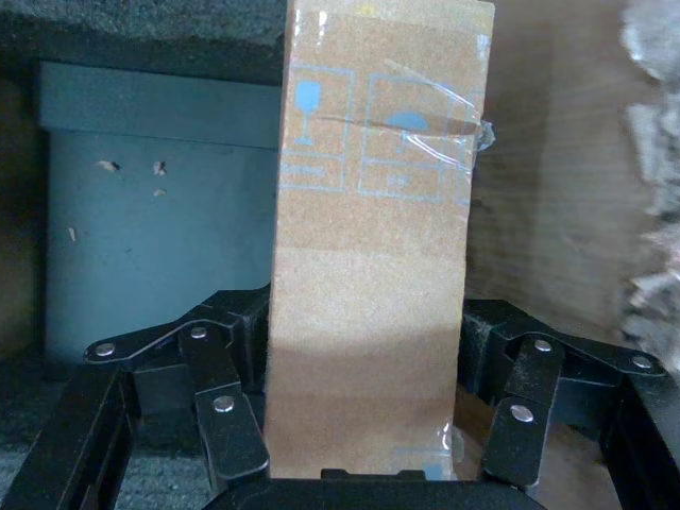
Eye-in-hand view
In the real scene, pixel x=85, y=408 and pixel x=39, y=106 are separated by 10 inches, point to point.
In the real scene, pixel x=119, y=271 and pixel x=147, y=293 are separated by 1 inch, point to point.
In the real scene, pixel x=396, y=34 and pixel x=260, y=209 are separated by 8 inches, point to point.
From the lens, pixel x=260, y=209 is about 12 inches away.
In this image, the depth of pixel x=368, y=196 is roughly 5 inches.
The image puts pixel x=147, y=293 at a depth of 12 inches.
The camera depth at pixel x=119, y=271 is 12 inches.
